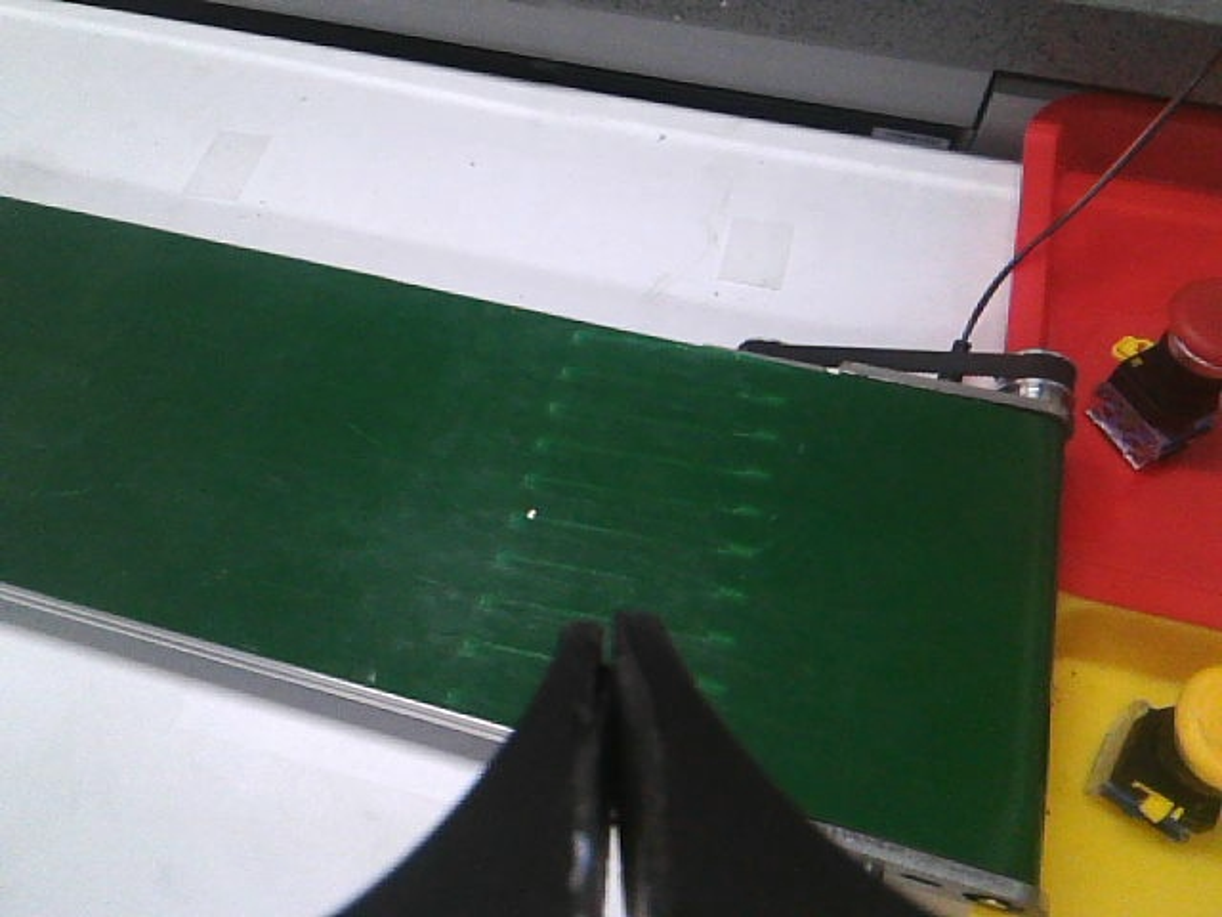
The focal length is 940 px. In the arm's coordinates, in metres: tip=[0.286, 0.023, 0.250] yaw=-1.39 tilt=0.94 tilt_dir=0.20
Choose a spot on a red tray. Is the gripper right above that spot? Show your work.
Red tray: pixel (1138, 530)
Where the gripper would land: (643, 889)
Gap right in the image ≈ 0.197 m
Gap up in the image ≈ 0.134 m
Image right, in the arm's axes = (cos(yaw), sin(yaw)) = (cos(-1.39), sin(-1.39)) = (0.180, -0.984)
Image up, in the arm's axes = (-sin(yaw), cos(yaw)) = (0.984, 0.180)
Move = gap right × image right + gap up × image up = 0.197 × (0.180, -0.984) + 0.134 × (0.984, 0.180) = (0.167, -0.170) m
New position = tip + move = (0.286, 0.023) + (0.167, -0.170) = (0.453, -0.147) m
Length of the move = √(0.167² + (-0.170)²) = 0.238 m
Lined up (within 0.02 m)? 0.238 ≥ 0.02, so no
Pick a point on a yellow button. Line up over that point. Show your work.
Yellow button: pixel (1198, 711)
Where the gripper would land: (643, 889)
Gap right in the image ≈ 0.157 m
Gap up in the image ≈ 0.042 m
Image right, in the arm's axes = (cos(yaw), sin(yaw)) = (cos(-1.39), sin(-1.39)) = (0.180, -0.984)
Image up, in the arm's axes = (-sin(yaw), cos(yaw)) = (0.984, 0.180)
Move = gap right × image right + gap up × image up = 0.157 × (0.180, -0.984) + 0.042 × (0.984, 0.180) = (0.070, -0.147) m
New position = tip + move = (0.286, 0.023) + (0.070, -0.147) = (0.356, -0.124) m
Length of the move = √(0.070² + (-0.147)²) = 0.163 m
Lined up before the move (within 0.02 m)? 0.163 ≥ 0.02, so no
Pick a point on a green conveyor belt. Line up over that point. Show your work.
Green conveyor belt: pixel (375, 482)
Where the gripper would land: (643, 889)
Gap right in the image ≈ -0.086 m
Gap up in the image ≈ 0.124 m
Image right, in the arm's axes = (cos(yaw), sin(yaw)) = (cos(-1.39), sin(-1.39)) = (0.180, -0.984)
Image up, in the arm's axes = (-sin(yaw), cos(yaw)) = (0.984, 0.180)
Move = gap right × image right + gap up × image up = -0.086 × (0.180, -0.984) + 0.124 × (0.984, 0.180) = (0.107, 0.107) m
New position = tip + move = (0.286, 0.023) + (0.107, 0.107) = (0.393, 0.130) m
Length of the move = √(0.107² + 0.107²) = 0.151 m
Lined up before the move (within 0.02 m)? 0.151 ≥ 0.02, so no
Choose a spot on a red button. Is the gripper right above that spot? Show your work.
Red button: pixel (1198, 300)
Where the gripper would land: (643, 889)
Gap right in the image ≈ 0.200 m
Gap up in the image ≈ 0.184 m
Image right, in the arm's axes = (cos(yaw), sin(yaw)) = (cos(-1.39), sin(-1.39)) = (0.180, -0.984)
Image up, in the arm's axes = (-sin(yaw), cos(yaw)) = (0.984, 0.180)
Move = gap right × image right + gap up × image up = 0.200 × (0.180, -0.984) + 0.184 × (0.984, 0.180) = (0.217, -0.164) m
New position = tip + move = (0.286, 0.023) + (0.217, -0.164) = (0.503, -0.141) m
Length of the move = √(0.217² + (-0.164)²) = 0.272 m
Lined up (within 0.02 m)? 0.272 ≥ 0.02, so no
